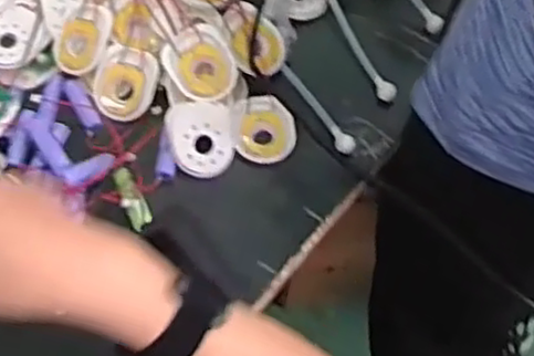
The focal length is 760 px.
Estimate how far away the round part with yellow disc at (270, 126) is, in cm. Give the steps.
Edge pixels: (266, 95), (266, 164)
True size ≈ 5.3 cm
Size in pixels = 164 - 95 = 69 px
Depth = focal length * true size / size in pixels = 760 * 5.3 / 69 = 58.4 cm
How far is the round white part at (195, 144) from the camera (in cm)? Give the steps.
Edge pixels: (200, 101), (200, 178)
True size ≈ 5.7 cm
Size in pixels = 178 - 101 = 77 px
Depth = focal length * true size / size in pixels = 760 * 5.7 / 77 = 56.3 cm
